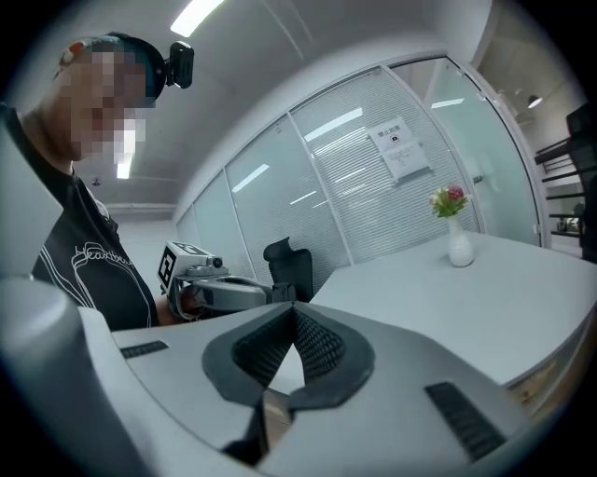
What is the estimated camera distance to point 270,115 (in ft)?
4.56

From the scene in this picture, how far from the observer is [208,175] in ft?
6.61

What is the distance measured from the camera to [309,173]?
125.5 cm

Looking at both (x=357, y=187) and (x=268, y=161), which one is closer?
(x=357, y=187)

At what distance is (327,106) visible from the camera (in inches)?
42.48

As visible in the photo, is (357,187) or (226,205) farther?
(226,205)

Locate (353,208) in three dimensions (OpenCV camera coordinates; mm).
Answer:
(450, -227, 1109)

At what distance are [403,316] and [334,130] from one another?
142.0cm

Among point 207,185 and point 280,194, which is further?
point 207,185

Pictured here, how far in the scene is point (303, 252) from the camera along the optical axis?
120.6cm

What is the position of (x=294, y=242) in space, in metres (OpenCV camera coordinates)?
(-0.042, 0.071, 1.400)

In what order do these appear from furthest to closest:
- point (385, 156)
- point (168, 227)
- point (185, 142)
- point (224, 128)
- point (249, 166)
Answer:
point (168, 227) → point (185, 142) → point (224, 128) → point (249, 166) → point (385, 156)

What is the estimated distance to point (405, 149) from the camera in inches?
33.29

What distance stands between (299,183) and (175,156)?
3166 millimetres

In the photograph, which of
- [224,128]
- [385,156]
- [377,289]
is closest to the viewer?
[377,289]

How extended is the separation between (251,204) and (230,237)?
59.3 cm

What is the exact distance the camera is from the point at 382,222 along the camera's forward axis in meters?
1.01

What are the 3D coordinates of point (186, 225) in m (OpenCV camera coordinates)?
(-2.428, -0.210, 2.577)

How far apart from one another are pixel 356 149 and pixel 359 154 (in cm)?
5.0

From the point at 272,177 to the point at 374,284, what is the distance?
4.449 ft

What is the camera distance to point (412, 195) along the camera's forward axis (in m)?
0.88

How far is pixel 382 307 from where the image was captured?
0.43 m

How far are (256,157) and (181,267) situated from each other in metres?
1.71
